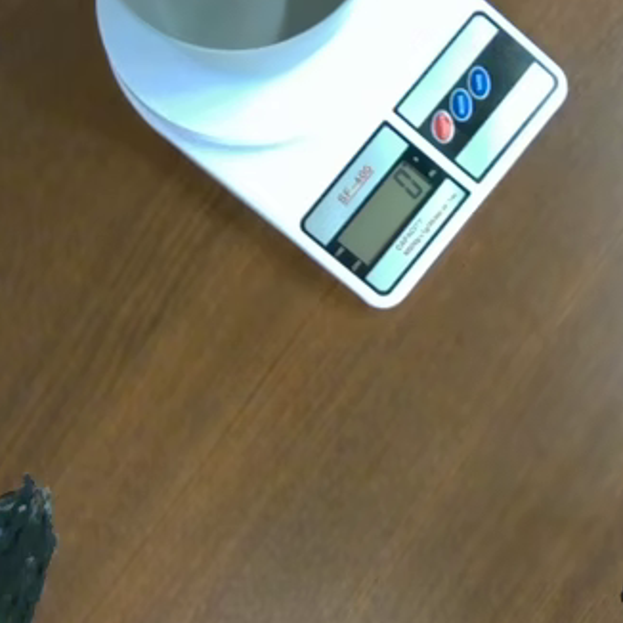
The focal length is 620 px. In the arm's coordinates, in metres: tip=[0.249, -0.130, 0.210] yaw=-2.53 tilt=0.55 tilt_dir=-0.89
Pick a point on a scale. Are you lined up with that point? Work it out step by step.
Scale: pixel (398, 180)
Going straight down, the gripper lands at: (366, 420)
Gap right in the image ≈ 0.015 m
Gap up in the image ≈ 0.118 m
Image right, in the arm's axes = (cos(yaw), sin(yaw)) = (cos(-2.53), sin(-2.53)) = (-0.819, -0.574)
Image up, in the arm's axes = (-sin(yaw), cos(yaw)) = (0.574, -0.819)
Move = gap right · image right + gap up · image up = 0.015 · (-0.819, -0.574) + 0.118 · (0.574, -0.819) = (0.055, -0.105) m
Target = tip + move = (0.249, -0.130) + (0.055, -0.105) = (0.304, -0.235) m
Length of the move = √(0.055² + (-0.105)²) = 0.119 m
Lined up (within 0.02 m)? 0.119 ≥ 0.02, so no
